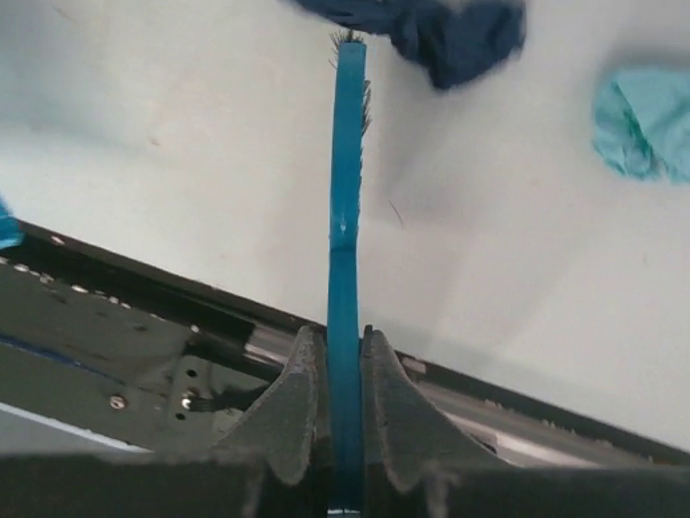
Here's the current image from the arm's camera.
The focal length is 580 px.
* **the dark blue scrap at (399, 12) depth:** 22.2 centimetres
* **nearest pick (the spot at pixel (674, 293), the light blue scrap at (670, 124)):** the light blue scrap at (670, 124)
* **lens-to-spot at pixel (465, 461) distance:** 6.9 centimetres
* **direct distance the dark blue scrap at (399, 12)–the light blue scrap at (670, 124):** 11.4 centimetres
